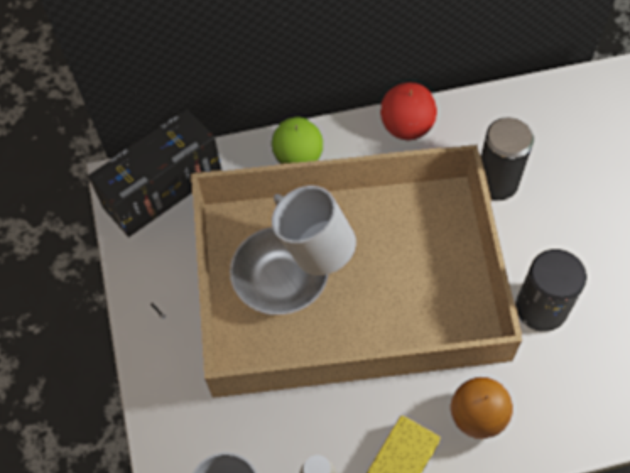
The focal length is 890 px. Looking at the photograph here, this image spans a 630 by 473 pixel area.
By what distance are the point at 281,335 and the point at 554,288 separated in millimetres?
365

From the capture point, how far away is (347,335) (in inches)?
47.11

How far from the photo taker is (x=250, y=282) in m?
1.23

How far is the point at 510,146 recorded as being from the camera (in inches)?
47.01

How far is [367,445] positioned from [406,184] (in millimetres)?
393

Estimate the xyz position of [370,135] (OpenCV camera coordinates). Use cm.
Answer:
(8.4, -15.1, 135.6)

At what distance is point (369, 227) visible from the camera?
4.188ft

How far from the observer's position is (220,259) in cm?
125.8

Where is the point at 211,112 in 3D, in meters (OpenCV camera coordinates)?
(-0.188, -0.226, 1.657)

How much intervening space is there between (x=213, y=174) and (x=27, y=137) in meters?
1.19

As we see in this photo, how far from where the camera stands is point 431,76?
171.5 centimetres

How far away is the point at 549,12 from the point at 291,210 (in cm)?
73.1

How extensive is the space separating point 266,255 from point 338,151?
20.8 cm

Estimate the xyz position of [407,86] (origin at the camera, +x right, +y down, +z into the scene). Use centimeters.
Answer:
(13.5, -21.6, 130.4)

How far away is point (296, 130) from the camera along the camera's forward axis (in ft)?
4.19

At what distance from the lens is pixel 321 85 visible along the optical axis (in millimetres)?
1662

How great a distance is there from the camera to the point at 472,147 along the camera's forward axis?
1.25 meters

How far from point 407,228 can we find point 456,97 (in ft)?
0.82
